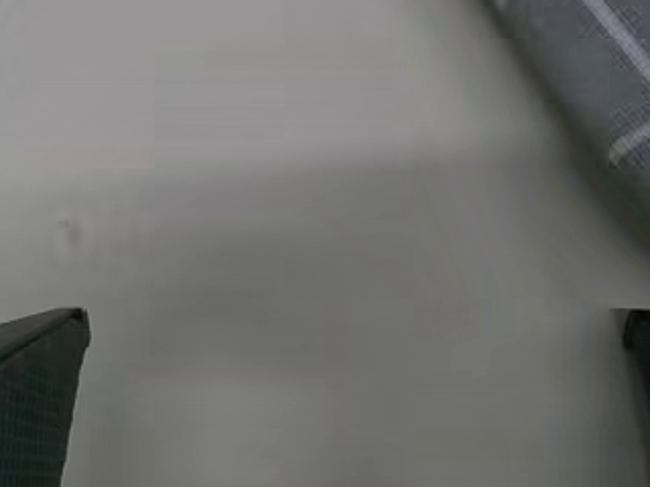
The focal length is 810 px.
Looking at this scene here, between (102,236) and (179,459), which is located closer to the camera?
(179,459)

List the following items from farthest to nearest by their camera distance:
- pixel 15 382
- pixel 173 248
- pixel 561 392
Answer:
pixel 173 248, pixel 561 392, pixel 15 382

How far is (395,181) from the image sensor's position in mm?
121

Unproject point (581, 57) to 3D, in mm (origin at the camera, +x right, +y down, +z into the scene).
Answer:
(34, -25, 109)

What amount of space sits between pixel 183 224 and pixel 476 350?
53 mm

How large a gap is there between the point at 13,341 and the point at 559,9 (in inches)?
3.34

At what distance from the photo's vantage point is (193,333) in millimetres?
122

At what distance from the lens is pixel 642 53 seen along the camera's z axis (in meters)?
0.104

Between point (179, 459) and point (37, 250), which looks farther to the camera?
point (37, 250)

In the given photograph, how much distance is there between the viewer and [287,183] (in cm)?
12.8

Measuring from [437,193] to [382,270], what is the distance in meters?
0.014

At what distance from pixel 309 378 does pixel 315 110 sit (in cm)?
4.5

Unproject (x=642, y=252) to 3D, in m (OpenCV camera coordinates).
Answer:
(0.040, 0.001, 0.102)

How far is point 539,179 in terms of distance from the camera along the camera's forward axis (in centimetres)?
11.1

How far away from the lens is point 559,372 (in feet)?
0.334

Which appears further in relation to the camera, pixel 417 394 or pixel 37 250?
pixel 37 250

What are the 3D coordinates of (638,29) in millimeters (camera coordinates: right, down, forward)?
(41, -28, 107)

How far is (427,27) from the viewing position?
0.129m

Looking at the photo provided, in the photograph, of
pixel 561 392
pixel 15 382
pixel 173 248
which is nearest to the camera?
pixel 15 382

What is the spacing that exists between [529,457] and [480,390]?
10 millimetres

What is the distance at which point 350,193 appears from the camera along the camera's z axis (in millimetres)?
123

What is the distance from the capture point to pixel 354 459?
0.351ft
